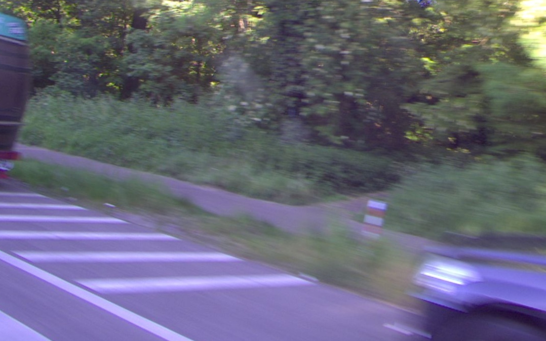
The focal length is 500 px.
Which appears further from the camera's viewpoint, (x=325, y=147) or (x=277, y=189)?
(x=325, y=147)

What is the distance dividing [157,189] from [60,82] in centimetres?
1392

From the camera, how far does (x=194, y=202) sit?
9491 mm

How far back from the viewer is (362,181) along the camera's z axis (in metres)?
13.0

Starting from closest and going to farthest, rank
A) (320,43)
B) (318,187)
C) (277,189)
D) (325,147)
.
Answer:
(277,189), (318,187), (320,43), (325,147)

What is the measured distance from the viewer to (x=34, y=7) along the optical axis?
2402 cm

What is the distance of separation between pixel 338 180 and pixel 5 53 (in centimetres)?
722

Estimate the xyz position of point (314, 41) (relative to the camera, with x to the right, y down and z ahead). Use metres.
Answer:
(1.06, -3.16, 12.60)

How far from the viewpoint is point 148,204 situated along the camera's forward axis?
874 cm

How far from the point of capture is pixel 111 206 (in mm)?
8683

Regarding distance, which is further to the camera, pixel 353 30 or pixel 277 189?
pixel 353 30

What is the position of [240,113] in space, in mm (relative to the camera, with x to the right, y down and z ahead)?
(-903, -1609, 14934)

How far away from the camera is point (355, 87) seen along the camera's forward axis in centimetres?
1291

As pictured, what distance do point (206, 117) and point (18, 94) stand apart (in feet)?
22.3

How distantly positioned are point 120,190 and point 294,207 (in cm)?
331

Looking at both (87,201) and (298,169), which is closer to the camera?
(87,201)

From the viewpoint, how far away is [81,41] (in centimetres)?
2299

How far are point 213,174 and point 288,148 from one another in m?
2.02

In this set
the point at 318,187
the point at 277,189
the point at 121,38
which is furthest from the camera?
the point at 121,38

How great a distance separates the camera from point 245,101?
601 inches

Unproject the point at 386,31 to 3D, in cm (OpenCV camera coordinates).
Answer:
(329, -389, 1403)

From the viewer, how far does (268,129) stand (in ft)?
51.1

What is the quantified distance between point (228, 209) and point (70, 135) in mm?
9499
